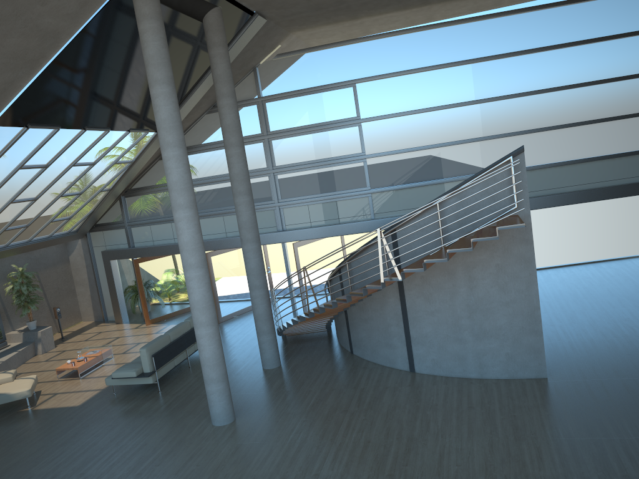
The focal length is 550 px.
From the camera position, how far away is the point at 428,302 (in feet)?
30.3

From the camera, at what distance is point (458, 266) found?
8.83 meters

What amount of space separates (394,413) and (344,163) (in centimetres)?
734

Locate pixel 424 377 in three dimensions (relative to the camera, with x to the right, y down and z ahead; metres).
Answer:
(1.78, 2.35, 9.44)

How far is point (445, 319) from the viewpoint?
29.9 feet

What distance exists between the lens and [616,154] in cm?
1326

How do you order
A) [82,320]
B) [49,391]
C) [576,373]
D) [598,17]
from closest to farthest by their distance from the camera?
[576,373] < [49,391] < [598,17] < [82,320]

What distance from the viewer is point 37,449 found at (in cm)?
890

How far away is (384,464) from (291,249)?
20561 millimetres

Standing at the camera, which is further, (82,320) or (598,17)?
(82,320)

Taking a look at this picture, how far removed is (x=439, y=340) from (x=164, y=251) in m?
9.14

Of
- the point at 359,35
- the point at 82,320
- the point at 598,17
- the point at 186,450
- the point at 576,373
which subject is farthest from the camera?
the point at 82,320

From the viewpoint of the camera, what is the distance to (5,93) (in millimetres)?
8453

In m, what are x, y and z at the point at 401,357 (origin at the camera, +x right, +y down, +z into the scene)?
(1.46, 2.09, 9.82)

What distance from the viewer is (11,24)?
723 centimetres

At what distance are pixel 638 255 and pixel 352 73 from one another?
30.8 feet

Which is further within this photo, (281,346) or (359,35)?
(359,35)

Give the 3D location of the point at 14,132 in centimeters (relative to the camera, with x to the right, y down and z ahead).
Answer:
(-524, -183, 949)

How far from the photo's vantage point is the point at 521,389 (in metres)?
8.41

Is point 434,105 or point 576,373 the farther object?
point 434,105

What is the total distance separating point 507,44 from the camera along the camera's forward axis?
13205 millimetres

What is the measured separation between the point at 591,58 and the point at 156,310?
13346 mm

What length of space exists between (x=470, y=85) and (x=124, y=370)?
33.0 ft
